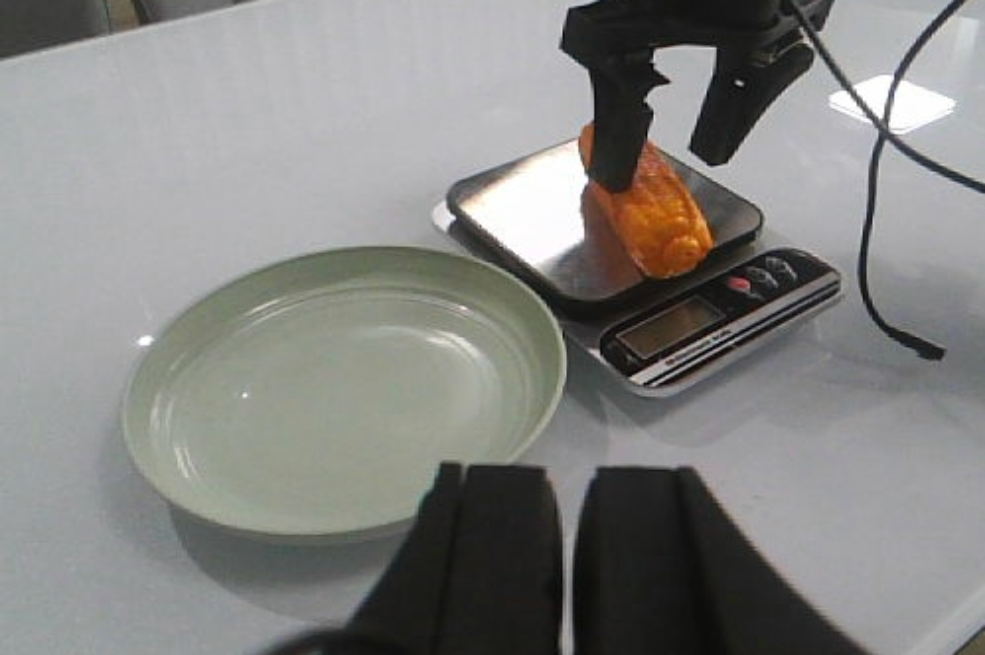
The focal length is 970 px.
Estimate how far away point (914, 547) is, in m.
0.399
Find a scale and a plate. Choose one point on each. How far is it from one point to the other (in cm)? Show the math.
Scale: at (662, 332), depth ≈ 47.1 cm
Plate: at (299, 405), depth ≈ 45.6 cm
Offset in the image plane ≈ 17.6 cm
Depth offset = 47.1 − 45.6 = 1.5 cm
Straight-line distance = √(offset in the image plane² + depth offset²) = √(17.6² + 1.5²) = 17.7 cm
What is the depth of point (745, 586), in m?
0.084
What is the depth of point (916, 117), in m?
0.706
